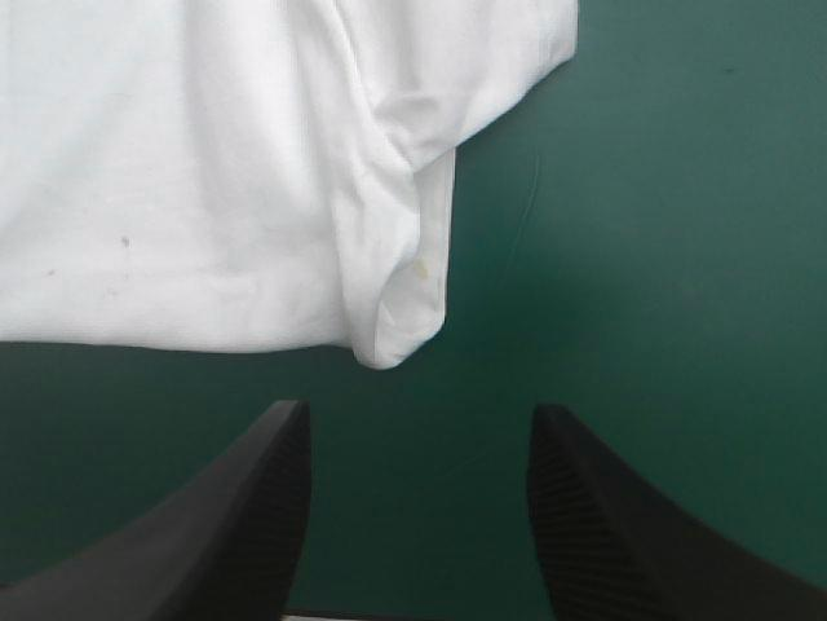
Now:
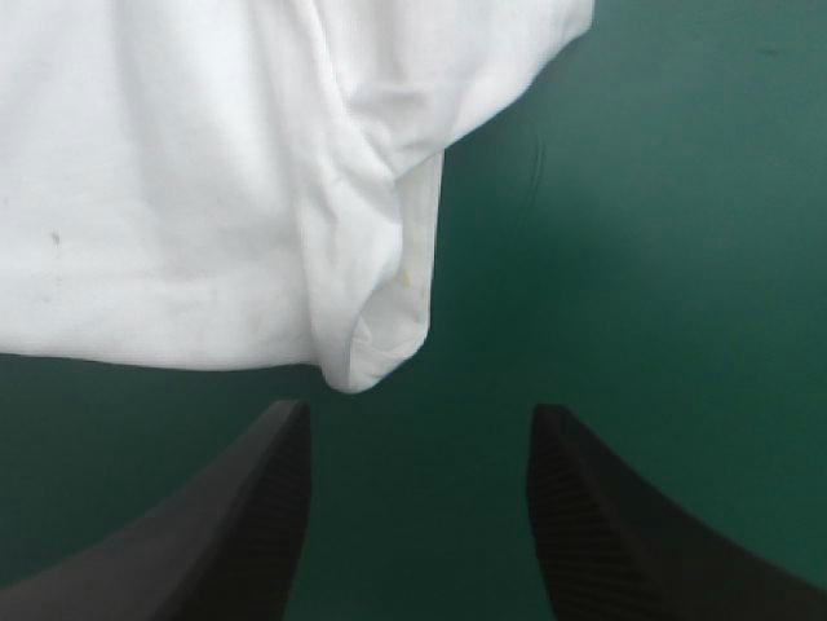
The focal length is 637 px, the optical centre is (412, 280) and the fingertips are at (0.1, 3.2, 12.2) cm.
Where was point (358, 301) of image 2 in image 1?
[383, 274]
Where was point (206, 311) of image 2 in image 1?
[251, 299]
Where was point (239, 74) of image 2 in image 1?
[285, 95]
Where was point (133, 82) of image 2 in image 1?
[197, 106]
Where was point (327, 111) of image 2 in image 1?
[357, 118]
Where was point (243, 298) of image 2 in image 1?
[284, 287]
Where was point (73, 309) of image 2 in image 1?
[137, 302]
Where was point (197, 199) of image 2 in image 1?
[246, 203]
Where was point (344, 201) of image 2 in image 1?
[371, 191]
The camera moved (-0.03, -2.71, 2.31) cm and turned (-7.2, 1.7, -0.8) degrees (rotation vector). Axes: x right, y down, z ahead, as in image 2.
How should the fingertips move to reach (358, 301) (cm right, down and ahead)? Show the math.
Match in image 1: (383, 274)
Lens distortion: small
Corrected for the turn = (383, 274) rotated by (7.2, -1.7, 0.8) degrees = (364, 193)
Parallax in y = 193 - 301 = -108 px
Pixels from centre = 193 - 280 = -87 px
Depth = (focal length · move down - pixels from centre · move ahead) / parallax = (637 · (-2.71) - (-87) · 2.31) / (-108) = (-1726.27 - (-200.97)) / (-108) = -1525.3 / (-108) = 14.1 cm
Right of the camera = (x - centre x) · depth / focal length = (358 - 412) · 14.1 / 637 = -1.2 cm
Down from the camera = (y - centre y) · depth / focal length = (301 - 280) · 14.1 / 637 = 0.5 cm
From the fingertips = (right, down, depth) - fingertips = (-1.2, 0.5, 14.1) - (0.1, 3.2, 12.2) = (-1.3, -2.7, 1.9) cm
Would the fingertips close on that exact spot? no
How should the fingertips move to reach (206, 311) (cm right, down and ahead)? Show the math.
Match in image 1: (251, 299)
Lens distortion: small
Corrected for the turn = (251, 299) rotated by (7.2, -1.7, 0.8) degrees = (230, 216)
Parallax in y = 216 - 311 = -95 px
Pixels from centre = 216 - 280 = -64 px
Depth = (focal length · move down - pixels from centre · move ahead) / parallax = (637 · (-2.71) - (-64) · 2.31) / (-95) = (-1726.27 - (-147.84)) / (-95) = -1578.43 / (-95) = 16.6 cm
Right of the camera = (x - centre x) · depth / focal length = (206 - 412) · 16.6 / 637 = -5.4 cm
Down from the camera = (y - centre y) · depth / focal length = (311 - 280) · 16.6 / 637 = 0.8 cm
From the fingertips = (right, down, depth) - fingertips = (-5.4, 0.8, 16.6) - (0.1, 3.2, 12.2) = (-5.5, -2.4, 4.4) cm
Would the fingertips close on that exact spot? no
